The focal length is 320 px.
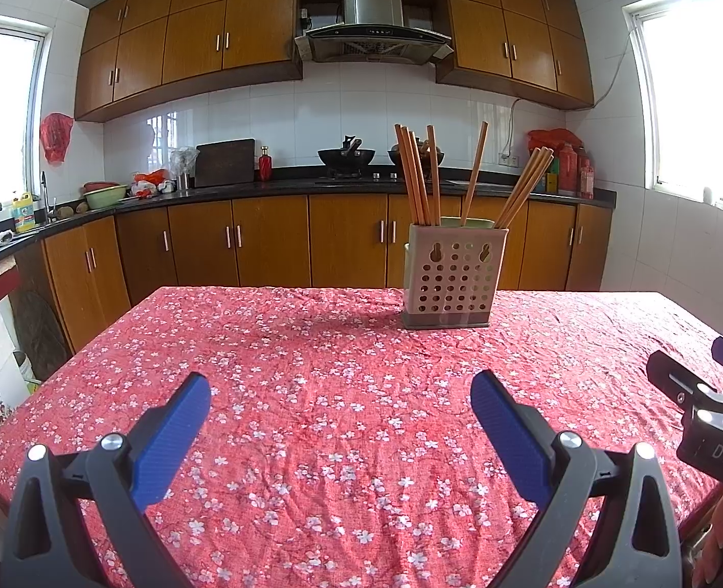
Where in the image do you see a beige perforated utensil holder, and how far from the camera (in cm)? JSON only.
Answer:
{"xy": [453, 277], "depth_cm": 39.8}

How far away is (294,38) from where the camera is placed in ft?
4.029

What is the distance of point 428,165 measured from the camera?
5.248 feet

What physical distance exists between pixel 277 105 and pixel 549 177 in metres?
1.867

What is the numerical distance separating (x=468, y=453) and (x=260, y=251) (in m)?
1.434

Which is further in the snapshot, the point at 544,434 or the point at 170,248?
the point at 170,248

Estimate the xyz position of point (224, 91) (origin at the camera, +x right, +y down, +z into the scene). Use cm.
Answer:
(-89.3, -134.7, 162.9)

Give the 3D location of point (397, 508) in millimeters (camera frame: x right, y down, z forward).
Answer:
(27, 147, 178)

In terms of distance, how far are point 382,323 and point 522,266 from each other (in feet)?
4.924

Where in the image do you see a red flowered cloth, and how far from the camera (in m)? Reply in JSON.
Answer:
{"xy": [323, 364], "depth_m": 0.344}

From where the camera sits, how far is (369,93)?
1.723m

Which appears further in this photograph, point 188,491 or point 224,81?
point 224,81

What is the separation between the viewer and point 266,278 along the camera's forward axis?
1.546 meters

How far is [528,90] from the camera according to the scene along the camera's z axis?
1.538 meters

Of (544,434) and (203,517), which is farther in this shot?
(203,517)

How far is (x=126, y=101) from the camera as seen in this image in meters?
1.291

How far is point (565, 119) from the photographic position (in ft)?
5.934

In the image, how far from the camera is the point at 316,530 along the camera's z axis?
0.524ft

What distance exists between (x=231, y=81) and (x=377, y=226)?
130.7 cm
